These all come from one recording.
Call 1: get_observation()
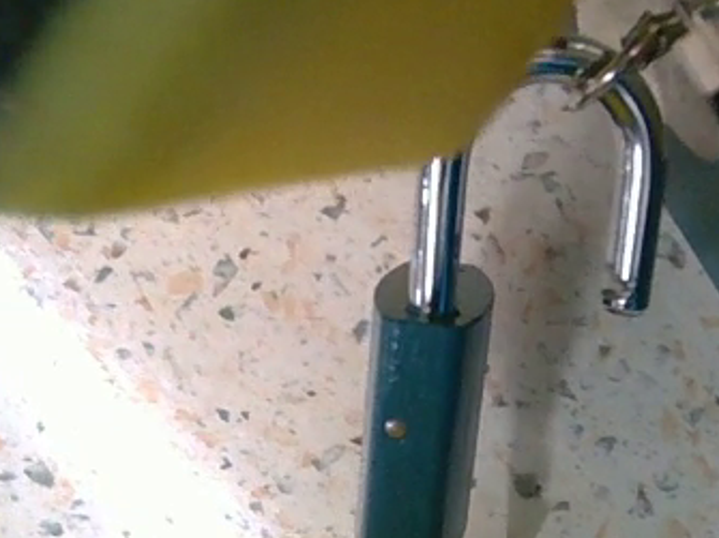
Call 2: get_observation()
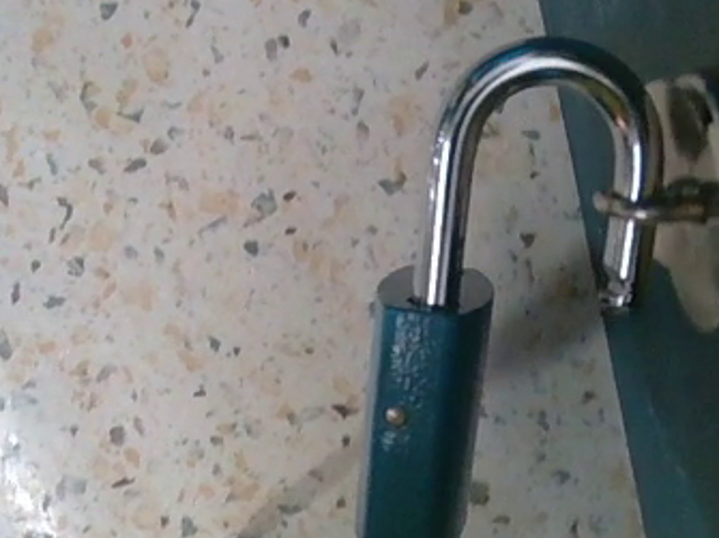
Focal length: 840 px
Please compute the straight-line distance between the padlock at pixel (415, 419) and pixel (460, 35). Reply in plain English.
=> The 3D distance between the padlock at pixel (415, 419) and pixel (460, 35) comes to 6.1 centimetres.
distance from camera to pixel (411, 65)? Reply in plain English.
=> From the lens, pixel (411, 65) is about 11.4 centimetres away.
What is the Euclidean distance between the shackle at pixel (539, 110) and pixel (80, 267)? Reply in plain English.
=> distance from the shackle at pixel (539, 110) to pixel (80, 267) is roughly 6.7 centimetres
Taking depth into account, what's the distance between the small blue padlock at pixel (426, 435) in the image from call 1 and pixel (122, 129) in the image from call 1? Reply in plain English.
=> The distance of the small blue padlock at pixel (426, 435) in the image from call 1 from pixel (122, 129) in the image from call 1 is about 5.0 centimetres.
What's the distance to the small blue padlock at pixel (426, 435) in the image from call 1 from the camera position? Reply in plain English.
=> From the lens, the small blue padlock at pixel (426, 435) in the image from call 1 is about 7.4 centimetres away.
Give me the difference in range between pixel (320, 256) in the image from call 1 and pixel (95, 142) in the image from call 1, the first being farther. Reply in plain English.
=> The distance from the camera to pixel (320, 256) in the image from call 1 exceeds that to pixel (95, 142) in the image from call 1 by 8.6 centimetres.
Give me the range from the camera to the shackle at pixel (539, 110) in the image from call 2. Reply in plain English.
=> The camera sees the shackle at pixel (539, 110) in the image from call 2 at a depth of 11.5 centimetres.
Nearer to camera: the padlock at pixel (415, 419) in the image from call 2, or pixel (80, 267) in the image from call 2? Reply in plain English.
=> Looking at the padlock at pixel (415, 419) in the image from call 2 and pixel (80, 267) in the image from call 2, the camera sits closer to the padlock at pixel (415, 419) in the image from call 2.
